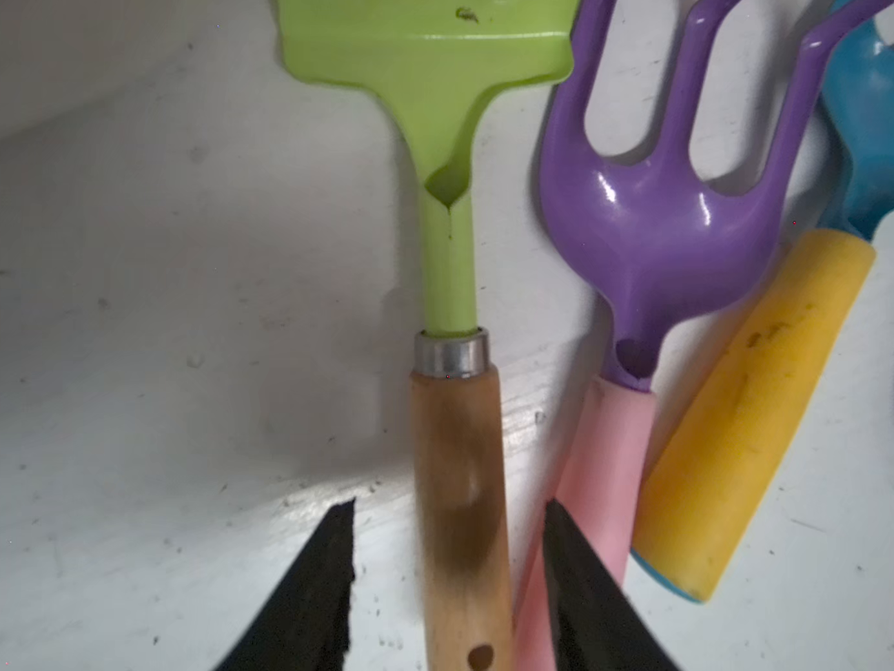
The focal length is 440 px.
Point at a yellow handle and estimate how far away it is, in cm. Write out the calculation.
Location: (707, 484)
Edges: (657, 577), (840, 231)
Span in pixels = sqrt((840 - 657)^2 + (577 - 231)^2) = 391 px
Real span ≈ 10.0 cm
Depth = focal length * real span / span in pixels = 440 * 10.0 / 391 = 11.3 cm
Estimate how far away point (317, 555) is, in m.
0.077
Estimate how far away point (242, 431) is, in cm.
11.4
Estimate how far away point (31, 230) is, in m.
0.102
